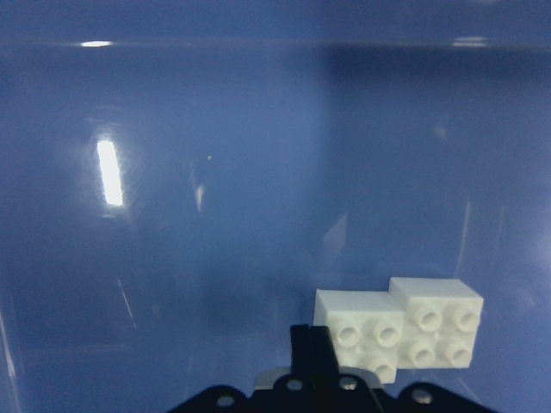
Q: Depth of the spot at (x=448, y=322) minus depth of the spot at (x=368, y=382)? Give it in cm.
A: Approx. 3.4 centimeters
Q: Depth of the spot at (x=352, y=201) minus depth of the spot at (x=281, y=396)? Give it in cm.
A: Approx. 5.4 centimeters
Q: the depth at the spot at (x=237, y=344)? Give it in cm.
A: Approx. 17.2 centimeters
Q: Estimate how far from the lens the spot at (x=135, y=337) is. Give it in cm.
A: Approx. 16.6 centimeters
Q: From this vantage point, how far off is the spot at (x=526, y=275)? Give it in cm.
A: Approx. 18.1 centimeters
